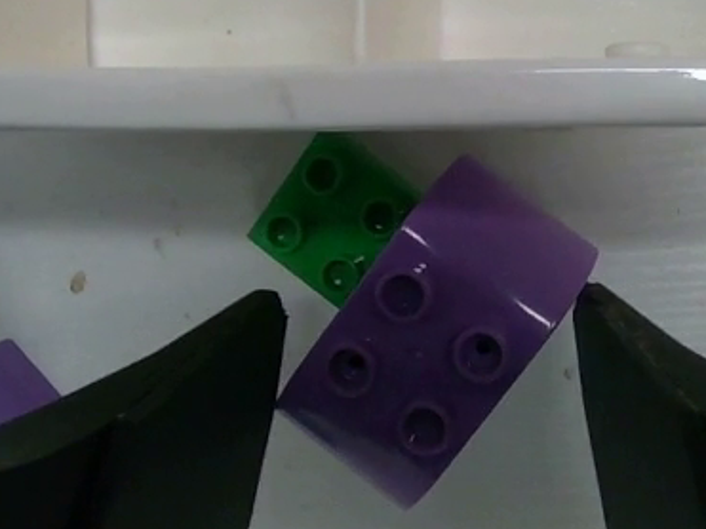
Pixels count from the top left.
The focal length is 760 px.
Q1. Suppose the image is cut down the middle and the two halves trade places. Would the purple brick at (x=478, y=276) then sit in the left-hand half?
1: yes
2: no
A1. 1

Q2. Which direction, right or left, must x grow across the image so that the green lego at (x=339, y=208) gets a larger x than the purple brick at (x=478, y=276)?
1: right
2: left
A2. 2

